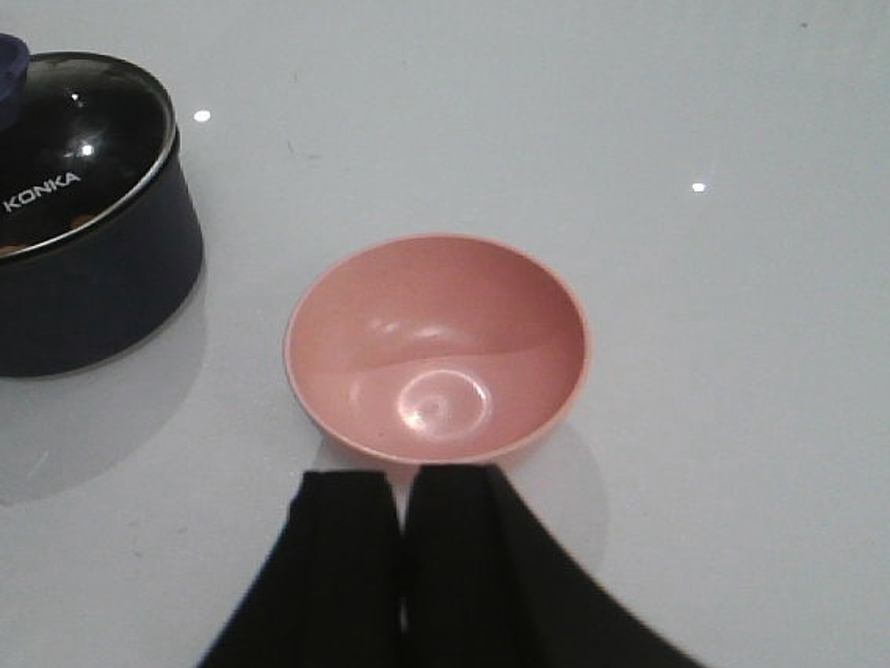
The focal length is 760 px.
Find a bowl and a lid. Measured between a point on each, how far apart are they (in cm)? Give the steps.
Bowl: at (439, 348), depth ≈ 40.7 cm
Lid: at (18, 149), depth ≈ 41.6 cm
Gap across the image ≈ 25.1 cm
Depth gap = 41.6 - 40.7 = 0.9 cm
Total distance = √(gap across the image² + depth gap²) = √(25.1² + 0.9²) = 25.1 cm
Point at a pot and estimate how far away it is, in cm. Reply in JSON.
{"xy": [46, 243], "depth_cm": 36.2}
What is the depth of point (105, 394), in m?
0.420
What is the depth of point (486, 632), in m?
0.081
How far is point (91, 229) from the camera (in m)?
0.374
